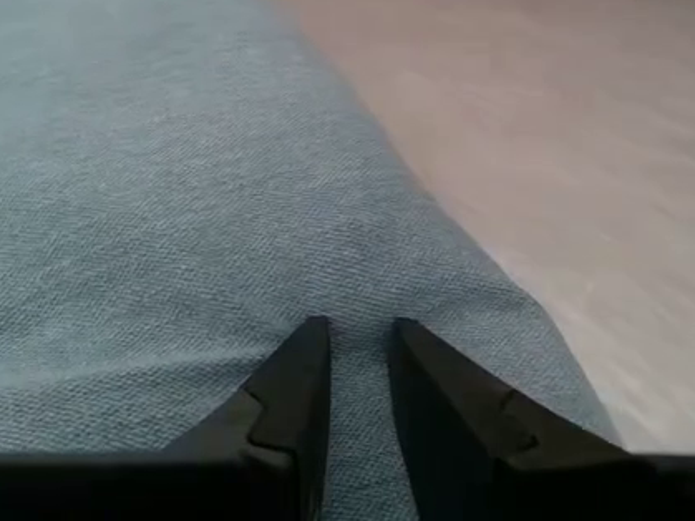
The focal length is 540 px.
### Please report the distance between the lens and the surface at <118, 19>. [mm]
Estimated at 193 mm.

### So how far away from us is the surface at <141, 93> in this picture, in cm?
About 16.4 cm.

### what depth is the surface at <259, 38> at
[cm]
About 18.2 cm.

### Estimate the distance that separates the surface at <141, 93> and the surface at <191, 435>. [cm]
Approximately 13.4 cm.

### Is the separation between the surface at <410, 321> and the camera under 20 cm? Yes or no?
Yes

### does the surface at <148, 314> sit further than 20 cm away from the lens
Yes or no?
No

